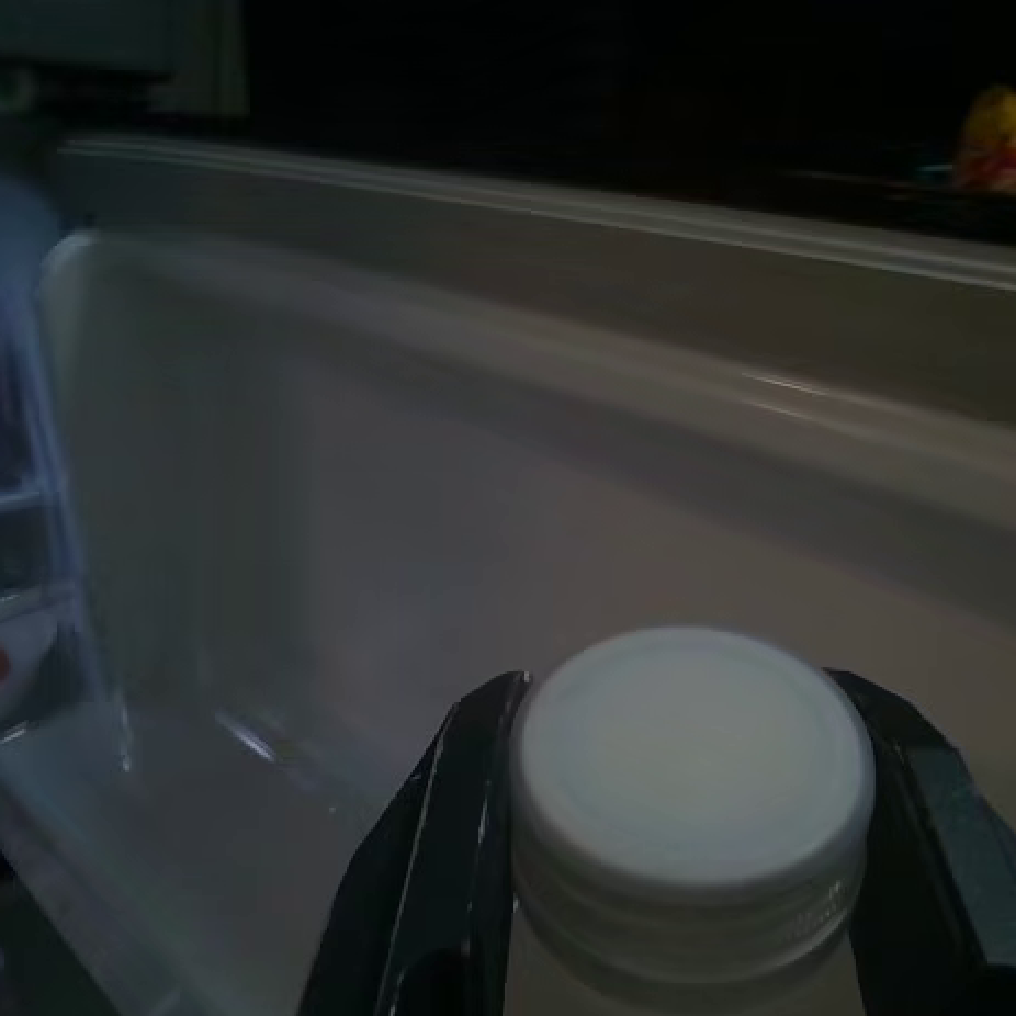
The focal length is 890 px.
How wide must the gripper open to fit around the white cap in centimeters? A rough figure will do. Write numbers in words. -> three centimetres
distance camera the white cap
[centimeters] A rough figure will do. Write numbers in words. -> eight centimetres
